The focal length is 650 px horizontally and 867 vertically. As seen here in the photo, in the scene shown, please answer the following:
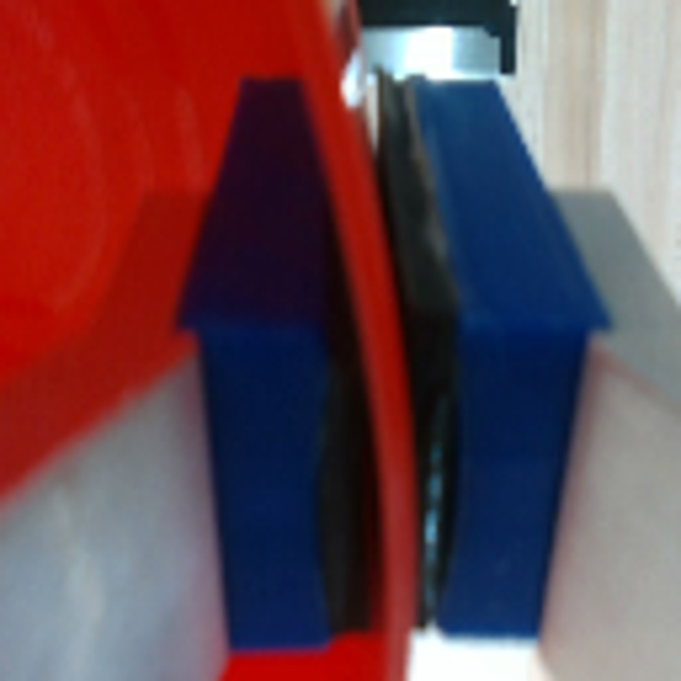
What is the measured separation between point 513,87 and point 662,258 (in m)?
0.115

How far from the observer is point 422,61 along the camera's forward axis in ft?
0.925

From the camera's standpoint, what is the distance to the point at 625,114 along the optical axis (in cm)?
34.3

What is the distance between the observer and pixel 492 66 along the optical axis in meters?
0.286

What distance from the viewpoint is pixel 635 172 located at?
0.351 m

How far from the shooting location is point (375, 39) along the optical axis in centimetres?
27.8

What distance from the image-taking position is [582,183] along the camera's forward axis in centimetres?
34.7

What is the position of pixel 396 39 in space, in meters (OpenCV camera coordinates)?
(0.023, -0.095, 0.279)

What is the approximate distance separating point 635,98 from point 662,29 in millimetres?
28

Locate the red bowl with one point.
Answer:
(109,242)

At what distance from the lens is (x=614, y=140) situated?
0.346 metres

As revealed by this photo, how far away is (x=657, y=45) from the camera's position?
337 millimetres

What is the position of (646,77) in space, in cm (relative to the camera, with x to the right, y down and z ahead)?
(15.6, -10.1, 34.0)

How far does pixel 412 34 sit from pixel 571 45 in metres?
0.100
